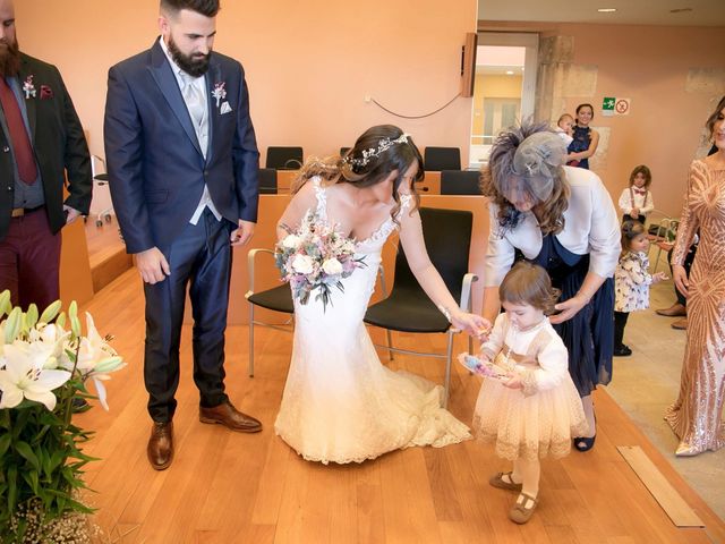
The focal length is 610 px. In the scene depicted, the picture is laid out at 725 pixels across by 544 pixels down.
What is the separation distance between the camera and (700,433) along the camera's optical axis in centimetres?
297

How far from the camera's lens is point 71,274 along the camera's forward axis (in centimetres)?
466

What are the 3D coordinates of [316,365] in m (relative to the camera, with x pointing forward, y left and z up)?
(2.78, 0.21, -0.43)

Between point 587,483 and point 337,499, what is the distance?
3.61 feet

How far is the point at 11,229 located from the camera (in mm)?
2615

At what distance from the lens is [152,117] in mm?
2434

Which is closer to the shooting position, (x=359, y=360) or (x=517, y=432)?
(x=517, y=432)

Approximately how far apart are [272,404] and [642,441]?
191 cm

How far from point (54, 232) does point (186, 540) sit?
147cm

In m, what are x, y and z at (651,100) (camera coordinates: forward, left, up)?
(10.43, -4.94, 2.93)

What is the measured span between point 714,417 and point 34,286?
3256 millimetres

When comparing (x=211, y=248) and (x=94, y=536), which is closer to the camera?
(x=94, y=536)

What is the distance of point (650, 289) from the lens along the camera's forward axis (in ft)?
19.2

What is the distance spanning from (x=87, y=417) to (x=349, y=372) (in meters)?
1.41

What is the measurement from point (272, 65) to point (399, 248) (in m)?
4.99

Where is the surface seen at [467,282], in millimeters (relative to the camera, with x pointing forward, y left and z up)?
(3172, -544, -56)

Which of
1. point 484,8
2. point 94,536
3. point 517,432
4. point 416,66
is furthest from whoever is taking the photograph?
point 484,8

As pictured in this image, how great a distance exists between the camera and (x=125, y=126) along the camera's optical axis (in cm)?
239

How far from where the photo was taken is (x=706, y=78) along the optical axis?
10.4 metres

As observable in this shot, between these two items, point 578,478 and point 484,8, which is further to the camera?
point 484,8

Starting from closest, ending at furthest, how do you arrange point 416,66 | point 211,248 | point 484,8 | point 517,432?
point 517,432, point 211,248, point 416,66, point 484,8

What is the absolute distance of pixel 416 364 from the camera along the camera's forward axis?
383cm

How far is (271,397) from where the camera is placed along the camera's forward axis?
340 cm
